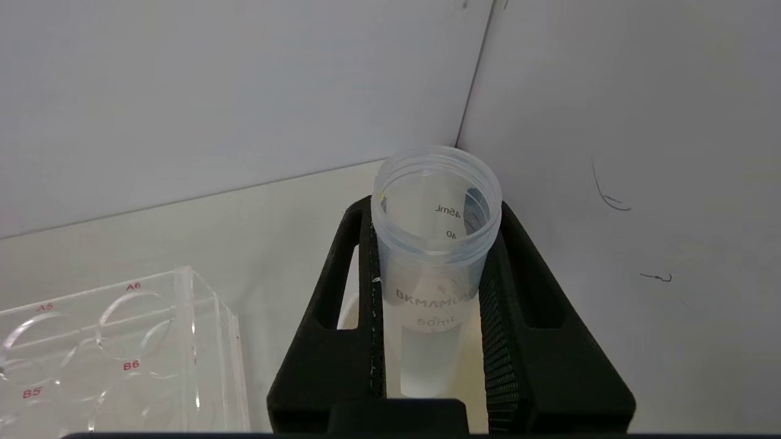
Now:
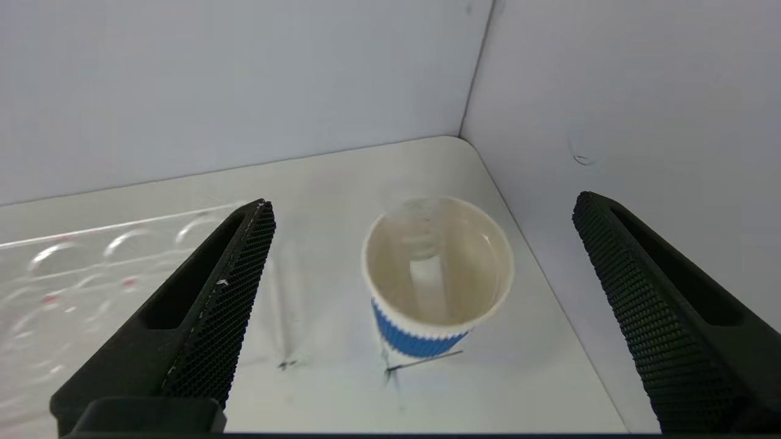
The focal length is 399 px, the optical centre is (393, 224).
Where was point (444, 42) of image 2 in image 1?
[436, 42]
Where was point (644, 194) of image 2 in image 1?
[706, 258]
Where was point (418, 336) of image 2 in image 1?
out of view
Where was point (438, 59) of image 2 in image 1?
[430, 61]
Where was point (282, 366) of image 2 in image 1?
out of view
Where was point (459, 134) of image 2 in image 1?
[456, 143]
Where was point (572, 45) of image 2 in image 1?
[603, 52]
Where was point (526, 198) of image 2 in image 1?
[539, 229]
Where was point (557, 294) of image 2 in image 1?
hidden
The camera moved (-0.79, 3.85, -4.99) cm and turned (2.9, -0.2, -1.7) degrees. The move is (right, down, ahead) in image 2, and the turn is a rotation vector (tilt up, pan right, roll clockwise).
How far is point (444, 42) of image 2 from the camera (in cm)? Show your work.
In image 1: (436, 42)
Lens distortion: small
Corrected for the turn = (436, 42) rotated by (-2.9, 0.2, 1.7) degrees = (441, 67)
Parallax in y = 67 − 42 = 25 px
Pixels from centre = 67 − 224 = -157 px
Depth = (focal length × move down − pixels from centre × move ahead) ÷ parallax = (399 × 3.85 − (-157) × (-4.99)) ÷ 25 = (1536.15 − 783.43) ÷ 25 = 752.72 ÷ 25 = 30.1 cm
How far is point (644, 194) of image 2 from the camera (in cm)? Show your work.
In image 1: (706, 258)
Lens distortion: small
Corrected for the turn = (706, 258) rotated by (-2.9, 0.2, 1.7) degrees = (709, 288)
Parallax in y = 288 − 194 = 94 px
Pixels from centre = 288 − 224 = 64 px
Depth = (focal length × move down − pixels from centre × move ahead) ÷ parallax = (399 × 3.85 − 64 × (-4.99)) ÷ 94 = (1536.15 − (-319.36)) ÷ 94 = 1855.51 ÷ 94 = 19.7 cm
